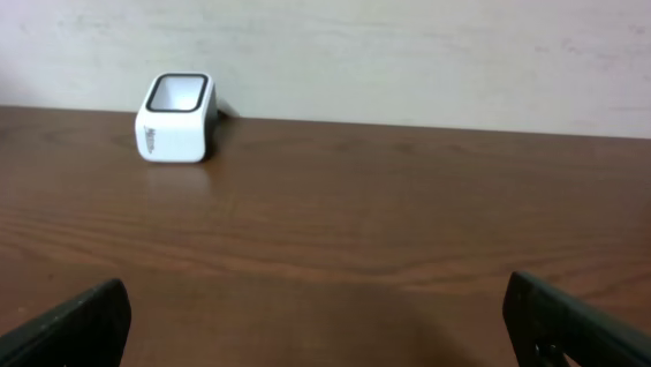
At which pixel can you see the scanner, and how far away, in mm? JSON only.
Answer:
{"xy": [176, 118], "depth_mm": 444}

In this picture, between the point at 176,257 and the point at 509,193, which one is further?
the point at 509,193

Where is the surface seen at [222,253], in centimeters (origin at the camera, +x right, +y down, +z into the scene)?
(-9.4, 6.4, 34.1)

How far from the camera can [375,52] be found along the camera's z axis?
0.531 m

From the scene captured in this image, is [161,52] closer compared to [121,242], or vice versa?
[121,242]

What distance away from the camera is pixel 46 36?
55.6 cm

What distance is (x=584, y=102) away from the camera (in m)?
0.544

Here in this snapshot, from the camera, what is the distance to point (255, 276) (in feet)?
1.046

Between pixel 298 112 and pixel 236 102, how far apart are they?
101 mm

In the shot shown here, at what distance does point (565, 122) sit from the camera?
0.563m

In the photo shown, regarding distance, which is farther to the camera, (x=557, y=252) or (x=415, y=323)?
(x=557, y=252)

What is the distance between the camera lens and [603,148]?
1.775 feet

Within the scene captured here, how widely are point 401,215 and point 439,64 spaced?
0.256 m

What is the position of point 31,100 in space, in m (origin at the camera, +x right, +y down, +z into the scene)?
(-0.509, -0.143, 0.617)

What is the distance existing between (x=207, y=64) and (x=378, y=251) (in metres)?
0.394

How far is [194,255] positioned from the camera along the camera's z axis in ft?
1.105

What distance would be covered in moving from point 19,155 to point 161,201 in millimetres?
255

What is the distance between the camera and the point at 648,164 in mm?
504
